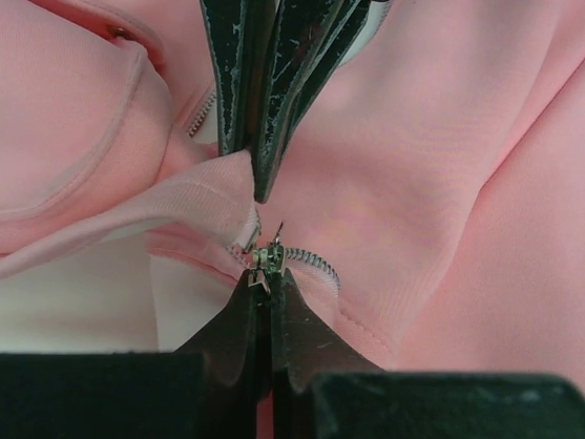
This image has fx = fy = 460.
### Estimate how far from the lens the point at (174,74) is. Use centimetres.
The range from the camera to the point at (174,74) is 24.2 cm.

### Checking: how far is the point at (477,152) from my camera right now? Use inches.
Looking through the camera, the point at (477,152) is about 8.1 in away.

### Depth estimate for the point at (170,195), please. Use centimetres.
The point at (170,195) sits 12.7 cm from the camera.

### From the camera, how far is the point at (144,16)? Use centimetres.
The distance from the camera to the point at (144,16) is 25.3 cm.

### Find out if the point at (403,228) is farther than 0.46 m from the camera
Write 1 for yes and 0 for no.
0

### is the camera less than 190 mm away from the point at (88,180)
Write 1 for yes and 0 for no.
1

